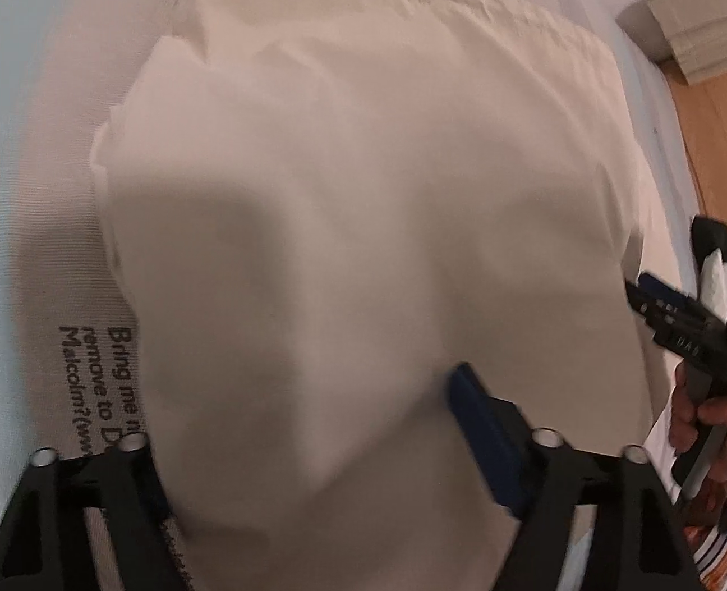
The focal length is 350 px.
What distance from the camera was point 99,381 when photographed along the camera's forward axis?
87mm

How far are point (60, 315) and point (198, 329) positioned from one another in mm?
52

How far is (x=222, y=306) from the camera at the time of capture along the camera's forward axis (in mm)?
96

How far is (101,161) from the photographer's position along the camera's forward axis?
3.49 inches

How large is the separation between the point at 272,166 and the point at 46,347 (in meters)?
0.098

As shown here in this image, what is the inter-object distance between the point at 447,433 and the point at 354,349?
5.3cm

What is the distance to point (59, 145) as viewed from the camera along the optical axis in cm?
8.2

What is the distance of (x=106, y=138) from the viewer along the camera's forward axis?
90 millimetres

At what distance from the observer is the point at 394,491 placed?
112 mm

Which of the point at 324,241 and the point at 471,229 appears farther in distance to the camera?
the point at 471,229

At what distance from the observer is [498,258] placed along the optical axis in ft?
0.474

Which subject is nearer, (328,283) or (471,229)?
(328,283)

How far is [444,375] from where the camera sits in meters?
0.127

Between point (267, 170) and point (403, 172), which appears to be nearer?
point (267, 170)

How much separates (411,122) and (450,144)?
0.020m

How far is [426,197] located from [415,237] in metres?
0.018

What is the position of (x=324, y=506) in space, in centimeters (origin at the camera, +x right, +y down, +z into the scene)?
(-1.2, 7.5, 10.6)

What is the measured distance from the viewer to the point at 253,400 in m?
0.097

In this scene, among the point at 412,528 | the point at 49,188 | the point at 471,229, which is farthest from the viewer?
the point at 471,229

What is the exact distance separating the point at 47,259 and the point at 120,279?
3.1cm

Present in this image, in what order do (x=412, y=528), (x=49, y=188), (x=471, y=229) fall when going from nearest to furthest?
1. (x=49, y=188)
2. (x=412, y=528)
3. (x=471, y=229)

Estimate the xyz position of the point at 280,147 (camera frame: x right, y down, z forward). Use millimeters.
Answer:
(-26, -48, 103)

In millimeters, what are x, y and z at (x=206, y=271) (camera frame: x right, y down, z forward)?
(-47, -7, 96)
